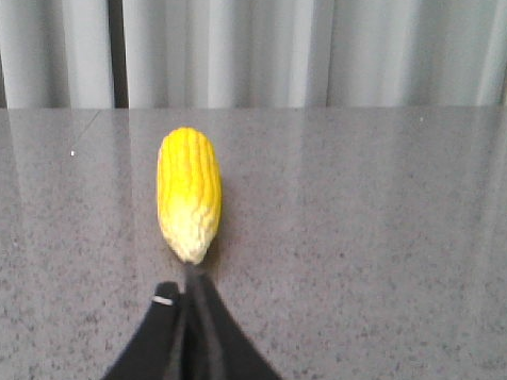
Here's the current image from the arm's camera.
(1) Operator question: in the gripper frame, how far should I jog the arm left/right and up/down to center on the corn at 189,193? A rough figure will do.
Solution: right: 3mm and down: 59mm
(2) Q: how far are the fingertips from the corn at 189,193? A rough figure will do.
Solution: 224mm
